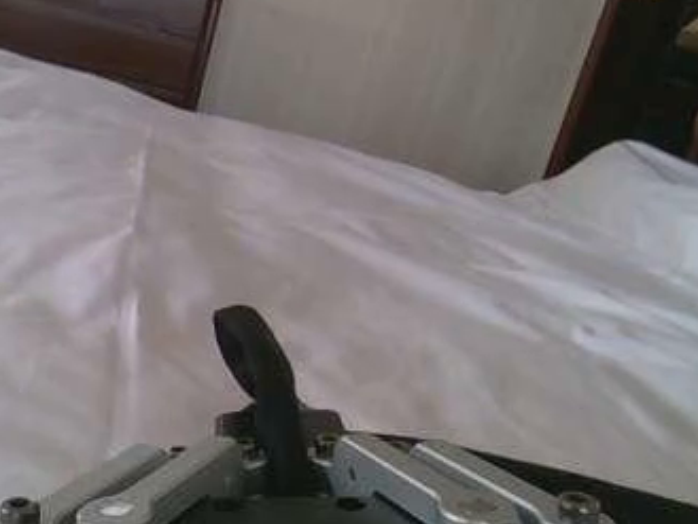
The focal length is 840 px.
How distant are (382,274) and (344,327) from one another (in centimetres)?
16.5

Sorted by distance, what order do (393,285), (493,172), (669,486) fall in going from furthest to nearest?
(493,172), (393,285), (669,486)

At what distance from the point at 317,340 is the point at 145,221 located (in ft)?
0.579

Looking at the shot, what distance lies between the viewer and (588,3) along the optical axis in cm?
351.9

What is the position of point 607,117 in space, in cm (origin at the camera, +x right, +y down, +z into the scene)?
(102.5, -58.4, 352.0)

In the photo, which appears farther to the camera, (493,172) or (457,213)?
(493,172)

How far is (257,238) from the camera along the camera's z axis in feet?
2.284

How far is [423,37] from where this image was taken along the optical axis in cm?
339.6

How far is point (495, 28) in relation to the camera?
136.14 inches

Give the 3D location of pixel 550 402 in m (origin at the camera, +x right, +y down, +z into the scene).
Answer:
(0.121, 0.085, 0.536)

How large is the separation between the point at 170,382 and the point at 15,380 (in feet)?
0.245

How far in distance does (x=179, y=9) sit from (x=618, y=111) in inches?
72.52

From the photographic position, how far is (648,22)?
3437 millimetres

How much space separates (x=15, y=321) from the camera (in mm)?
403

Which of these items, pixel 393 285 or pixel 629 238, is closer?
pixel 393 285

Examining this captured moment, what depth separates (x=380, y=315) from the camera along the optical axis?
60.6cm

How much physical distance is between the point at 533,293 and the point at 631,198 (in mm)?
608

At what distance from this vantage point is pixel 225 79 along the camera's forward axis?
3249 mm

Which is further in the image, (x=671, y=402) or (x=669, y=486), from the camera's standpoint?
(x=671, y=402)

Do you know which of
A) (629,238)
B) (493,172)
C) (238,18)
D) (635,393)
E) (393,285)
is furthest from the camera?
(493,172)

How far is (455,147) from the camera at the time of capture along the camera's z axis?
3578mm

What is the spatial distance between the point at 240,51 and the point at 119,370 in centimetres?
299.8

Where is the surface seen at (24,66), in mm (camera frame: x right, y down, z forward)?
(-475, -287, 1165)
